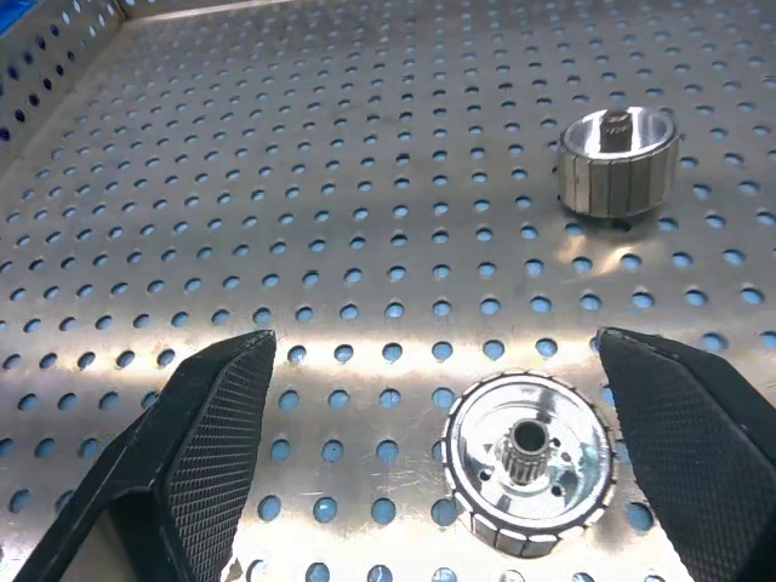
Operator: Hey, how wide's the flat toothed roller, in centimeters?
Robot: Probably around 3.8 centimeters.
